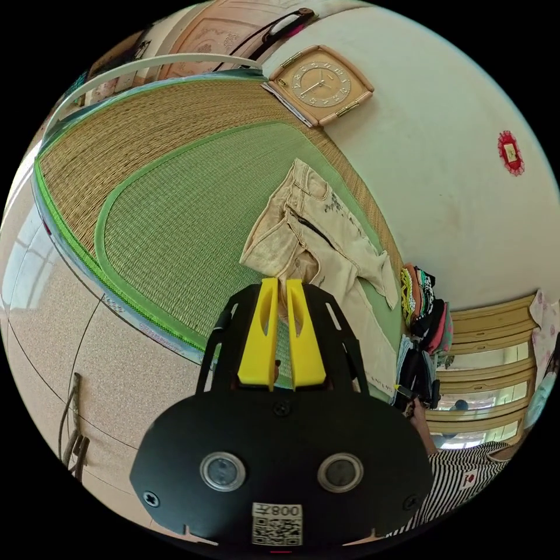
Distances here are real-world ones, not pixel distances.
[INFO] point <200, 413> ↔ point <410, 363> distance: 42.2 inches.
[INFO] distance from point <254, 155> to point <236, 285>: 12.2 inches.
[INFO] depth to point <200, 413>: 1.7 inches.
[INFO] point <254, 155> z-depth: 12.0 inches.
[INFO] straight-line distance point <144, 310> to point <408, 276>: 49.6 inches.
